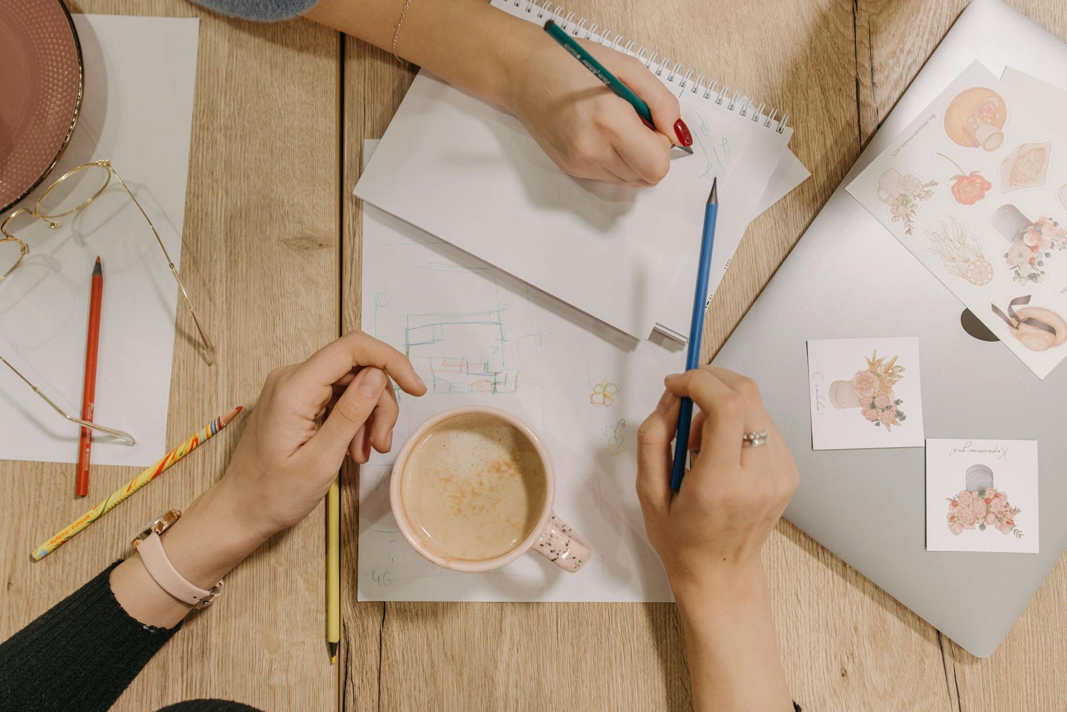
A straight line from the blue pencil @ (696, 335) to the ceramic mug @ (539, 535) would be 16 cm long.
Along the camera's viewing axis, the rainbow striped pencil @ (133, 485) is 49 cm out.
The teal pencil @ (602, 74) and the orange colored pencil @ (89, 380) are 37 cm apart.
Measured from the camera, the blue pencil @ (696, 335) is 48 cm away.
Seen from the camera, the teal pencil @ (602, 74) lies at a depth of 45 cm.
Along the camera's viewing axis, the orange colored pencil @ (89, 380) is 49 cm out.
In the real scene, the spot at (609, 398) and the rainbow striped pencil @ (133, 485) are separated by 31 cm, point to point.
